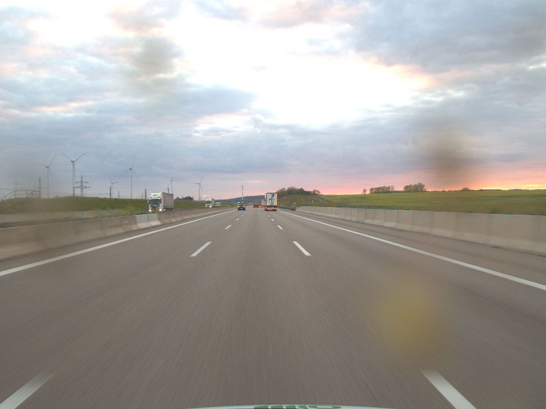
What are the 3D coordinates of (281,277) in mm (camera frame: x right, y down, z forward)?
(180, 1496, 11797)

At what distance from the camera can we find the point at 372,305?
8.54 m

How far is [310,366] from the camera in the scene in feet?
17.5

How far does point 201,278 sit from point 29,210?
6868 centimetres

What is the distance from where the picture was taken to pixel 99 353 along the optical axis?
5.76 meters

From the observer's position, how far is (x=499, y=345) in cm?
616

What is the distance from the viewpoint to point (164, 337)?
6439mm

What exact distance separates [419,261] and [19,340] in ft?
37.3

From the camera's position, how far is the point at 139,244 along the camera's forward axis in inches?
843

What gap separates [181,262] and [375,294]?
6.73 meters

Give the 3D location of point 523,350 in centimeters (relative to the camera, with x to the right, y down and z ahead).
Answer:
(270, 150, 596)

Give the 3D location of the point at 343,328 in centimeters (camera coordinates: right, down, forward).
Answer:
(89, 149, 699)

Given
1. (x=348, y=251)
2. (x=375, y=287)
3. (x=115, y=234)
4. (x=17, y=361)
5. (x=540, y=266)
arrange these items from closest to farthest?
(x=17, y=361) → (x=375, y=287) → (x=540, y=266) → (x=348, y=251) → (x=115, y=234)

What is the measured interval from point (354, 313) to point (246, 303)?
1.74m

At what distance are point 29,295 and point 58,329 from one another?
9.73 feet

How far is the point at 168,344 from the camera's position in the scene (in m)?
6.08

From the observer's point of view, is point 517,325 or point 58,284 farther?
point 58,284

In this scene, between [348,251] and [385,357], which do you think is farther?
[348,251]

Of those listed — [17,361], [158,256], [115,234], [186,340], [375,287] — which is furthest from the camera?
[115,234]

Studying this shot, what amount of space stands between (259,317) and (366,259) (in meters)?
8.47

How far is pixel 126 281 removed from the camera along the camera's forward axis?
1117 cm

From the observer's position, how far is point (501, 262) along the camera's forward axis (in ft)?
49.0

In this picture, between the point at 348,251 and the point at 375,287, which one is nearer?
the point at 375,287
